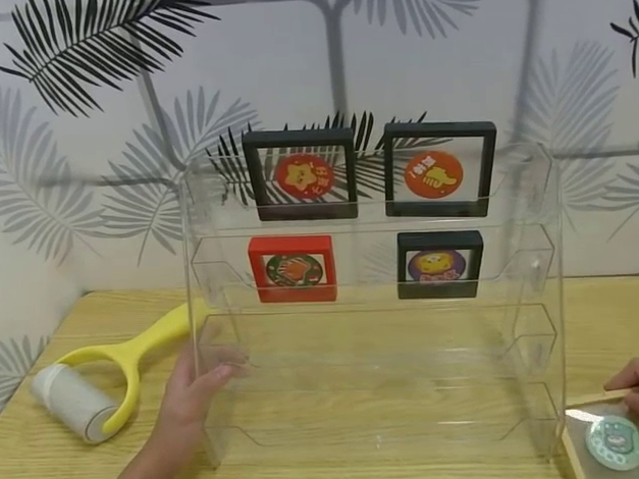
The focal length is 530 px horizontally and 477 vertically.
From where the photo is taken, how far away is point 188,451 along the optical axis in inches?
17.57

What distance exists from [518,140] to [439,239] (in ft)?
0.707

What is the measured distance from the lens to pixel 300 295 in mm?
481

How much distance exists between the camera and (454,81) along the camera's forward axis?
1.742 ft

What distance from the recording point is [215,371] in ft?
1.485

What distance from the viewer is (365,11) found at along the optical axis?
49.4 cm

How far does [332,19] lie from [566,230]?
389 mm

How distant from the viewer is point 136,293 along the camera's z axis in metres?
0.740

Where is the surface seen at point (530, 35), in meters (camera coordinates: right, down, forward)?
(0.207, -0.221, 0.505)

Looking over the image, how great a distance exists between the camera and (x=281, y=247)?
1.459 ft

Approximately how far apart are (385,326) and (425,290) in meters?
0.174

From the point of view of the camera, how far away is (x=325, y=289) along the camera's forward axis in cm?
47.8

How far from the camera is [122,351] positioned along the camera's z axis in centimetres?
56.6

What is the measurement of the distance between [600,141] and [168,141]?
476mm

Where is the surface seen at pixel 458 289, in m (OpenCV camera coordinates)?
(0.124, 0.050, 0.463)

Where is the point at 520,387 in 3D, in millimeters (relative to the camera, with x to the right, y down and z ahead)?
(209, 170, 532)
